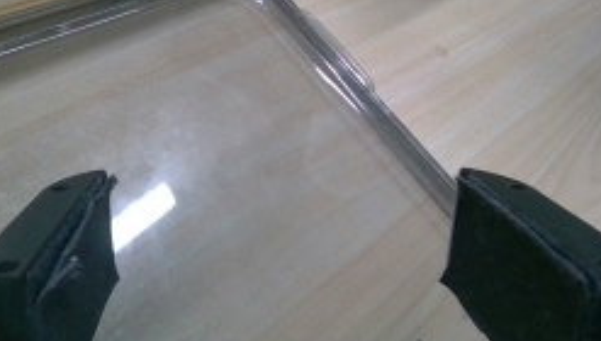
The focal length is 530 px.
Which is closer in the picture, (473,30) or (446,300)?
(446,300)

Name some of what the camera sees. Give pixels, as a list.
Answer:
- clear tray [349, 79]

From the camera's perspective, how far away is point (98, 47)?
0.162m

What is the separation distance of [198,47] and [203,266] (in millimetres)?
78

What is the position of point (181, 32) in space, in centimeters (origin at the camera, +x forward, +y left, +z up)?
(17.9, 4.2, 4.8)

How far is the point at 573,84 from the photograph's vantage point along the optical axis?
26.8 cm

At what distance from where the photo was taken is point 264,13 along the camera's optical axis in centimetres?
20.0

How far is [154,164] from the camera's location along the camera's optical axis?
0.152 m

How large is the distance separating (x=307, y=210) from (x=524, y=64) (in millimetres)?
149

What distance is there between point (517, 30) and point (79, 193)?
24.4 cm

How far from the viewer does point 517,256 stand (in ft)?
0.281

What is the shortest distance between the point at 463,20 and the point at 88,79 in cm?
17.7

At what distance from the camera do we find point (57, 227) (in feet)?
0.241

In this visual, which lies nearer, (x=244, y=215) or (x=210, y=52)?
(x=244, y=215)

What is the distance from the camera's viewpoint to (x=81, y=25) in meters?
0.162

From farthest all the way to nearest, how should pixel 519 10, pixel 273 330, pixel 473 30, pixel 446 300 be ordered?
pixel 519 10
pixel 473 30
pixel 446 300
pixel 273 330

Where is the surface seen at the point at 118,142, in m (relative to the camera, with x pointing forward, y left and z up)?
(0.150, 0.054, 0.008)

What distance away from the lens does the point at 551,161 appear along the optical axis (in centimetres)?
23.2
